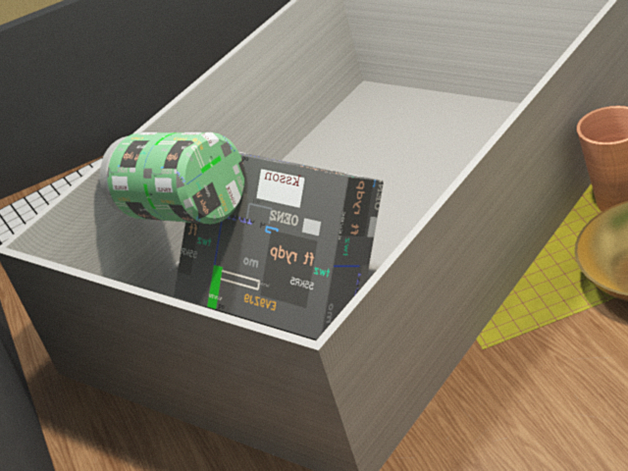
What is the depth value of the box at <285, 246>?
1.17 metres
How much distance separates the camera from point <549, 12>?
1.35 metres
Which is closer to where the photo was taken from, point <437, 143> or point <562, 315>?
point <562, 315>
